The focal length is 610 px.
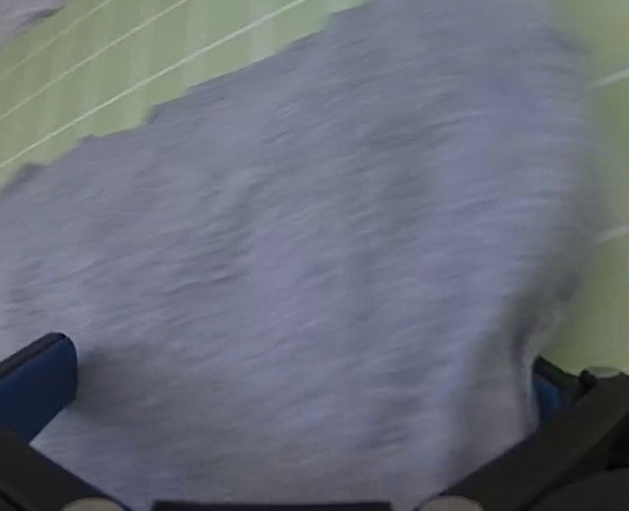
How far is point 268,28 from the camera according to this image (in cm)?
29.5

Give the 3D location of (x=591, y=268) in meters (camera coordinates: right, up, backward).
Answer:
(0.093, -0.006, -0.190)

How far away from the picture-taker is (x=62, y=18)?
15.16 inches

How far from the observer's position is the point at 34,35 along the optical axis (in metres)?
0.394

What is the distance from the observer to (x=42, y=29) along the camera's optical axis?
391 mm

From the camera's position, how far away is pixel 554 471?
0.067 metres

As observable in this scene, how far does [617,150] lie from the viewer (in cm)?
19.6

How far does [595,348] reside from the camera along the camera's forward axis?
0.181m

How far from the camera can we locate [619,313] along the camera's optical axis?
0.591 feet

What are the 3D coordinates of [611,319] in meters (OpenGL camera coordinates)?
(0.096, -0.023, -0.181)

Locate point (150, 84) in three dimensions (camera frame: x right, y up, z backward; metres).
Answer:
(-0.090, 0.093, -0.318)

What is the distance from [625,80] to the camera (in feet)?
0.661
